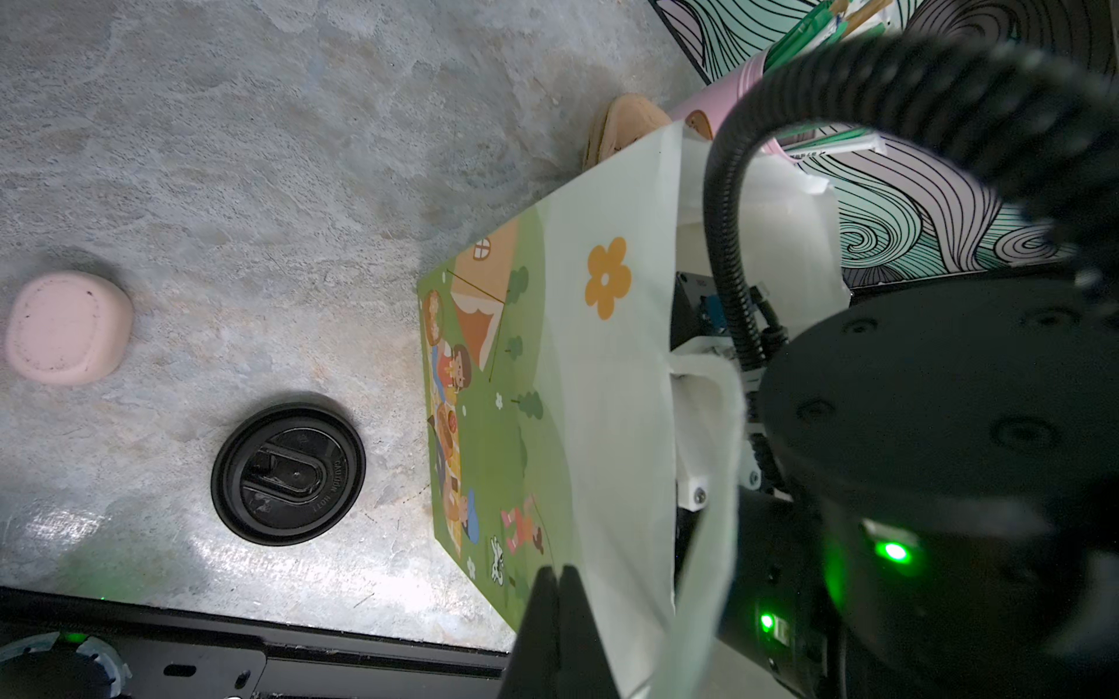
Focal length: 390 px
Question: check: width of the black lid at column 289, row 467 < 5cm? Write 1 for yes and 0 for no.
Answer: 0

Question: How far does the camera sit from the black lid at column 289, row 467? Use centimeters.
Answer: 26.3cm

